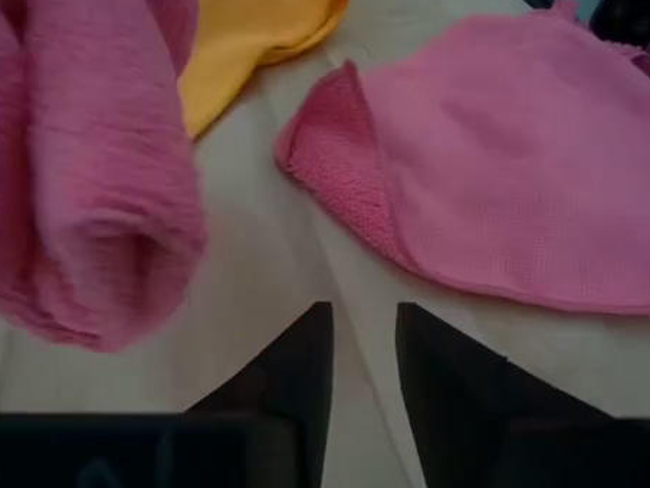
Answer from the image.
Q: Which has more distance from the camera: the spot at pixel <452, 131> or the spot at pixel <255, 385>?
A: the spot at pixel <452, 131>
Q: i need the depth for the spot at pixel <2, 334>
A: 7.5 in
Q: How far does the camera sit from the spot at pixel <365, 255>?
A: 8.1 in
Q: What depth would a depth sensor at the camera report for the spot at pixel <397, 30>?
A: 12.3 in
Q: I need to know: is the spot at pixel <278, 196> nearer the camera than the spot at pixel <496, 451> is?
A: no
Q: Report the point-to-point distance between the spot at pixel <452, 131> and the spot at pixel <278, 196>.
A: 3.7 in
